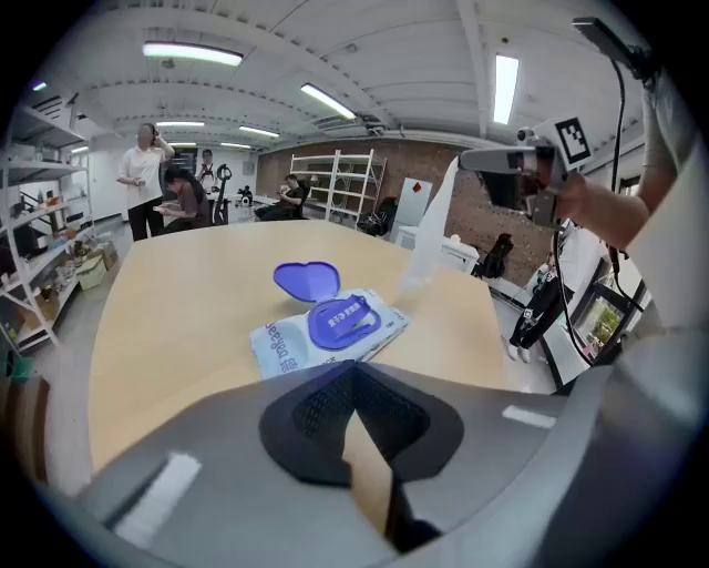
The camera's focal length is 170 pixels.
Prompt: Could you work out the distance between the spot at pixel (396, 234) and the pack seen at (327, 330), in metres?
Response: 3.37 meters.

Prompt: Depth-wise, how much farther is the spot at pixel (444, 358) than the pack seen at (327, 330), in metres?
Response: 0.04 meters.

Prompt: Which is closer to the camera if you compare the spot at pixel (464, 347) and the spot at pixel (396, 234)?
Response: The spot at pixel (464, 347).

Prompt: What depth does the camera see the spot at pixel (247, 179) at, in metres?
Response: 5.94 meters.

